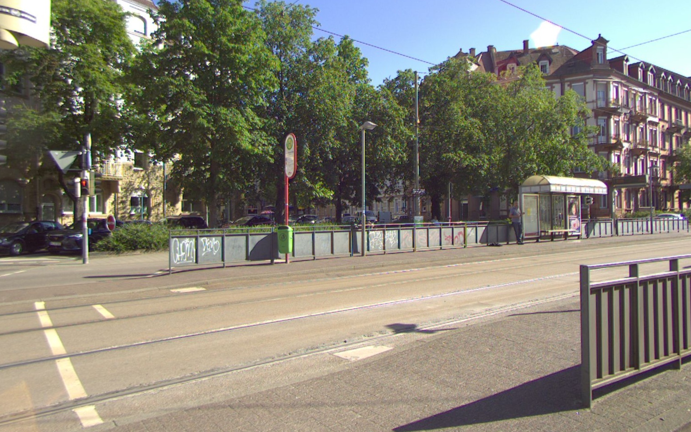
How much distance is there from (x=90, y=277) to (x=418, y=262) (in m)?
8.45

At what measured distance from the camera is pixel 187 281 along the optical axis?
9.11 meters

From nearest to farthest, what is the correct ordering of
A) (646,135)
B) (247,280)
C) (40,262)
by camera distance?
1. (247,280)
2. (40,262)
3. (646,135)

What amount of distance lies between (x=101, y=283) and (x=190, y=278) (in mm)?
1713

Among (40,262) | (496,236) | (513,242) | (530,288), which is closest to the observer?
(530,288)

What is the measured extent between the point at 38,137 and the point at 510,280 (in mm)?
23721

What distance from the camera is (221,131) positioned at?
21664mm

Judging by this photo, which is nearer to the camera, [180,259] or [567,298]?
[567,298]

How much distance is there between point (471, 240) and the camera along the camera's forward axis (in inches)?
721

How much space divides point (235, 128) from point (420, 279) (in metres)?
13.5

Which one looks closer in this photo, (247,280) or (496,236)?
(247,280)

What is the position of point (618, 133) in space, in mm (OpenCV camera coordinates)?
(29927, -8775, 51660)

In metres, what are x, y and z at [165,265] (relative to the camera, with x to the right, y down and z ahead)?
(-5.27, 1.39, 13.00)

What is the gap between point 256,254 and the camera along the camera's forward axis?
12246 millimetres

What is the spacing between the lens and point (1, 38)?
77.0 inches

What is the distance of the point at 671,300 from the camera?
424 centimetres

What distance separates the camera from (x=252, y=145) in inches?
785

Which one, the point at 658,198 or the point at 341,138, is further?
the point at 658,198

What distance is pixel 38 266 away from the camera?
1297cm

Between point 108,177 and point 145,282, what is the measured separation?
93.9ft

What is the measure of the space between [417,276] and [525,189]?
12402 mm

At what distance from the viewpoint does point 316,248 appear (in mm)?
13540

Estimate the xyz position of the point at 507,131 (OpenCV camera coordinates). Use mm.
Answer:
(11392, -5796, 32714)
